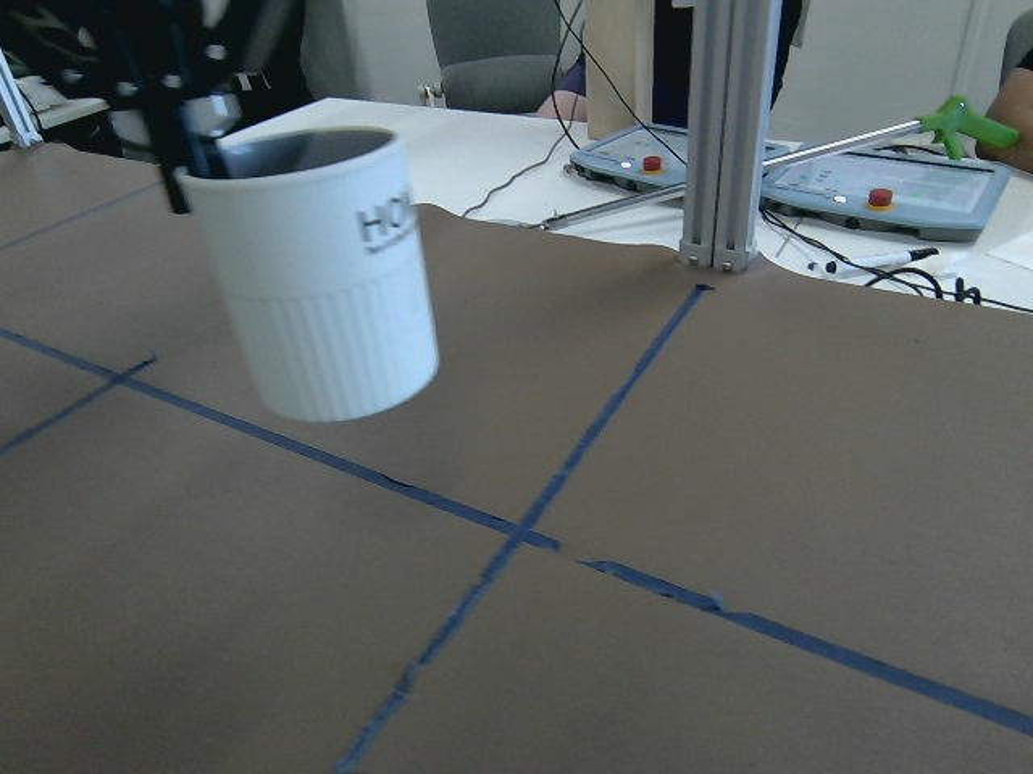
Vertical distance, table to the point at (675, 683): 0 mm.
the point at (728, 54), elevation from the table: 200 mm.
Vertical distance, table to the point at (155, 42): 296 mm.
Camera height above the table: 341 mm.
